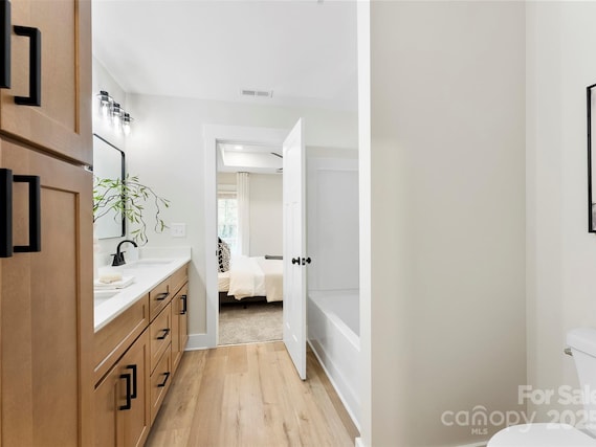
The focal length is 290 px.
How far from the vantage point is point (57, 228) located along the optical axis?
26.2 inches

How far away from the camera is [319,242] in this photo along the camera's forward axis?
3.02 metres

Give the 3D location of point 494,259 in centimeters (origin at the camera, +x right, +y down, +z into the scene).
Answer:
(100, 18, 148)

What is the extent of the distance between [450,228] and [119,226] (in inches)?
100

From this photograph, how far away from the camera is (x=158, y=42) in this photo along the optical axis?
1982 millimetres

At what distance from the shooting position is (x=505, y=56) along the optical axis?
149 cm

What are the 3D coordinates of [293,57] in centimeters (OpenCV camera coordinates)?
(-3, -126, 217)

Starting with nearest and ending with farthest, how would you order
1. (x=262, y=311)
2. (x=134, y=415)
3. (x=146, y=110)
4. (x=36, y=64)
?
1. (x=36, y=64)
2. (x=134, y=415)
3. (x=146, y=110)
4. (x=262, y=311)

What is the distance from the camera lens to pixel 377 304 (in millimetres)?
1348

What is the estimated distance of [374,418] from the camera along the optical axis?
4.39 ft

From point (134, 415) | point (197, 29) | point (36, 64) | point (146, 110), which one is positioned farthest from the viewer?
point (146, 110)

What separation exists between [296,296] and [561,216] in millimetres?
1717

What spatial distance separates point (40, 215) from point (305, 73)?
231cm

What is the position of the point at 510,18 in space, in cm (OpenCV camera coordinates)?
(109, -105, 149)

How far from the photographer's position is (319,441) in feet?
5.31

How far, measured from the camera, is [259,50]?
6.82 feet

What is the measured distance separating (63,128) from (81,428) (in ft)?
2.58

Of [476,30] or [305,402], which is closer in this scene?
[476,30]

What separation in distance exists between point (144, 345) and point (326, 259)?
1943 mm

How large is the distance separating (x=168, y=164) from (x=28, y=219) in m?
2.43

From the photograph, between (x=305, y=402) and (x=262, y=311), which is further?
(x=262, y=311)

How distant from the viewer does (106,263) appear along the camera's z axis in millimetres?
2257

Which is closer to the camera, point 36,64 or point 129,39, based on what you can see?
point 36,64
